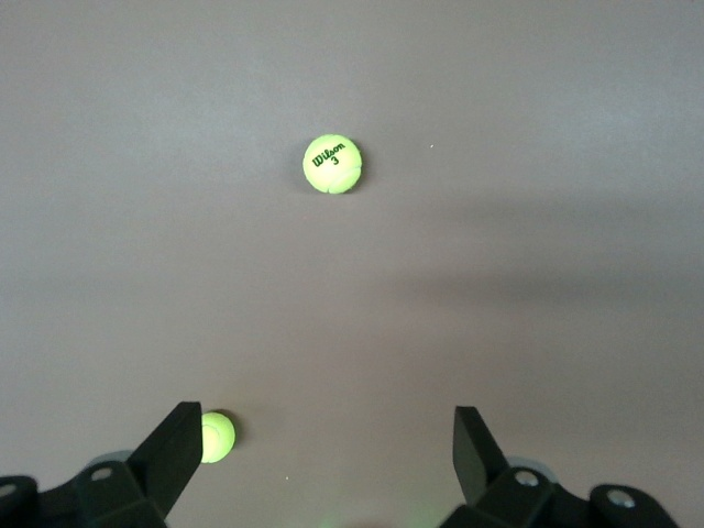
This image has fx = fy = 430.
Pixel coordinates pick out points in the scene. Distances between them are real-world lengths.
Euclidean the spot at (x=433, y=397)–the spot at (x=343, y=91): 0.428 meters
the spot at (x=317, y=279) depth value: 0.575 meters
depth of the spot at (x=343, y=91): 0.518 meters
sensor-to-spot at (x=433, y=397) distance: 0.606 meters
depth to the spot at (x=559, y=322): 0.571 meters
